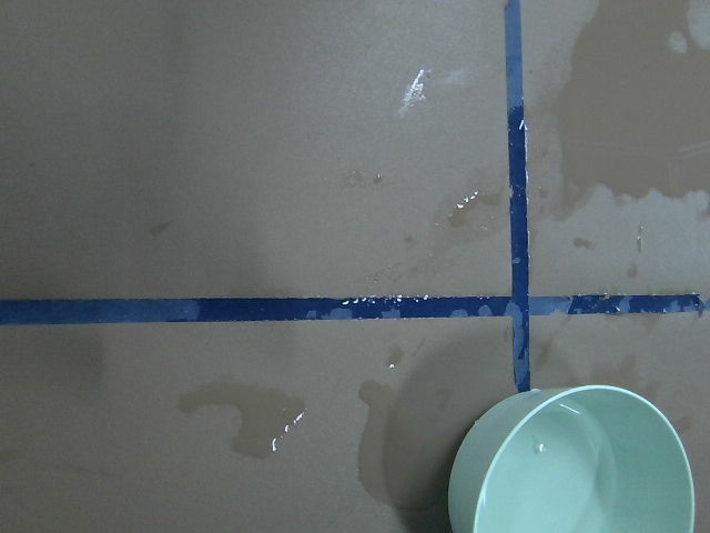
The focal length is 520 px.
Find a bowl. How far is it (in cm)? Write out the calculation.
Location: (580, 460)
Edge pixels: (455, 459), (687, 459)
Apparent size = 687 − 455 = 232 px
Physical size ≈ 11.0 cm
Distance = focal length × physical size / apparent size = 520 × 11.0 / 232 = 24.7 cm
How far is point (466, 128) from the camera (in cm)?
26.1
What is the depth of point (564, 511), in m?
0.263
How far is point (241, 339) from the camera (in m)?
0.225
